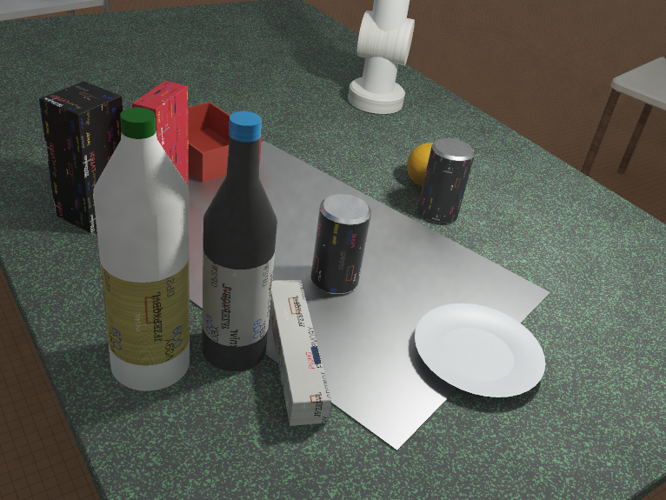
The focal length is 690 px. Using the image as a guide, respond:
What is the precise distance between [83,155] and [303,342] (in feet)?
1.261

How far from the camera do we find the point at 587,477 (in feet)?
2.427

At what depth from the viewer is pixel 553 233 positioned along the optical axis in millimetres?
1120

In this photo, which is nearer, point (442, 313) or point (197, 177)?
point (442, 313)

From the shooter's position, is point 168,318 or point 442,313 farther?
point 442,313

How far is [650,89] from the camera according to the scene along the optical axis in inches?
85.32

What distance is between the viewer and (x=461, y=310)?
2.999 feet

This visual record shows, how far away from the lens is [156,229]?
2.096ft

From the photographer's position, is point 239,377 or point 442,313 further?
point 442,313

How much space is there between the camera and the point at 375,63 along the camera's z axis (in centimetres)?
136.0

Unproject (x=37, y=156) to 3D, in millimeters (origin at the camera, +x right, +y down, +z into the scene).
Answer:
(-478, -152, 1121)

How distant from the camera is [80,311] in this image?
2.781ft

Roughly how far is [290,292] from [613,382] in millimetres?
415

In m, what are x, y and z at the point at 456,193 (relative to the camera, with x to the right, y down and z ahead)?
(0.190, -0.087, 1.067)

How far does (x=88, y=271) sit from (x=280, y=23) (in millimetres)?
1064

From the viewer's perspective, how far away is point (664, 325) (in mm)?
964

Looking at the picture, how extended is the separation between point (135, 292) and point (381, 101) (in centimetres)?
82.9
